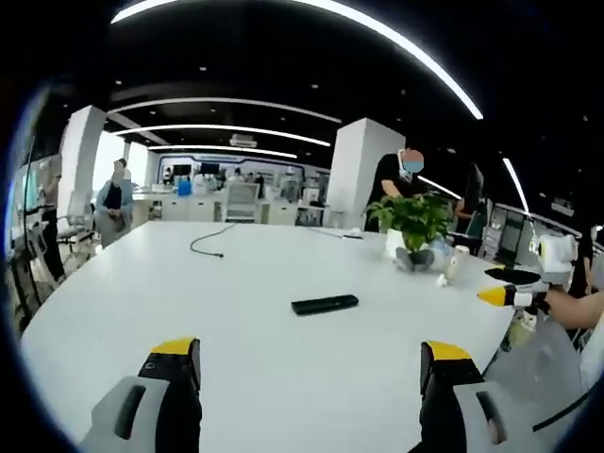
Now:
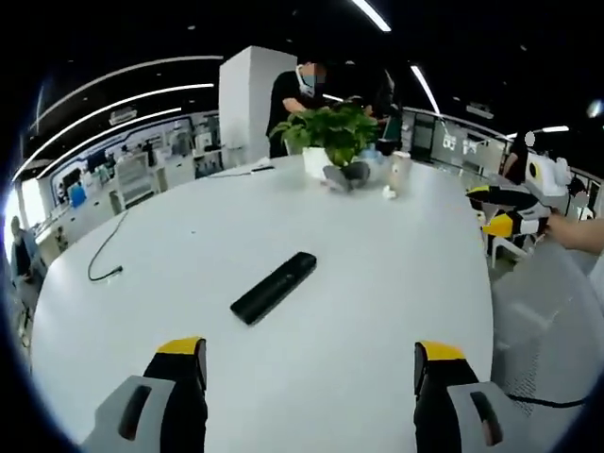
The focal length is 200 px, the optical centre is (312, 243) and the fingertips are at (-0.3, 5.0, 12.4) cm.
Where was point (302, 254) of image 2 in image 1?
[351, 296]
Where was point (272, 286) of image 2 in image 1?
[322, 303]
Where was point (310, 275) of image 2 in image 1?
[351, 308]
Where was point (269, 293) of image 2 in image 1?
[319, 306]
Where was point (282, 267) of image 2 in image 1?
[334, 297]
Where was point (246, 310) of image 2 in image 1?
[300, 307]
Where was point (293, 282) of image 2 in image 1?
[337, 307]
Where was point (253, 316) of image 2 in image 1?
[302, 312]
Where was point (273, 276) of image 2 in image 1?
[326, 299]
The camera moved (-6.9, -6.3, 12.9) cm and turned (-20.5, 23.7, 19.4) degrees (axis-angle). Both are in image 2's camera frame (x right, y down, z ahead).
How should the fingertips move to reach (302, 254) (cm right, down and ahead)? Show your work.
Same point in image 1: (351, 296)
Lens distortion: small
Without the rotation = (351, 296) rotated by (20.5, -23.7, -19.4) degrees = (271, 222)
Parallax in y = 222 − 254 = -32 px
Pixels from centre = 222 − 243 = -21 px
Depth = (focal length × move down − pixels from centre × move ahead) / parallax = (200 × (-6.3) − (-21) × 12.9) / (-32) = (-1260 − (-270.9)) / (-32) = -989.1 / (-32) = 30.9 cm
Right of the camera = (x − centre x) × depth / focal length = (302 − 312) × 30.9 / 200 = -1.5 cm
Down from the camera = (y − centre y) × depth / focal length = (254 − 243) × 30.9 / 200 = 1.7 cm
Offset = (right, down, depth) − fingertips = (-1.5, 1.7, 30.9) − (-0.3, 5.0, 12.4) = (-1.2, -3.3, 18.5) cm
Between the fingers? no
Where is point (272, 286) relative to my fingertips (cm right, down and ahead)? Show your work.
Same point in image 1: (322, 303)
Lens distortion: small
Without the rotation = (322, 303) rotated by (20.5, -23.7, -19.4) degrees = (246, 239)
Parallax in y = 239 − 286 = -47 px
Pixels from centre = 239 − 243 = -4 px
Depth = (focal length × move down − pixels from centre × move ahead) / parallax = (200 × (-6.3) − (-4) × 12.9) / (-47) = (-1260 − (-51.6)) / (-47) = -1208.4 / (-47) = 25.7 cm
Right of the camera ≈ -5.3 cm
Down from the camera ≈ 5.6 cm
Offset = (right, down, depth) − fingertips = (-5.3, 5.6, 25.7) − (-0.3, 5.0, 12.4) = (-5.0, 0.6, 13.3) cm
Between the fingers? no
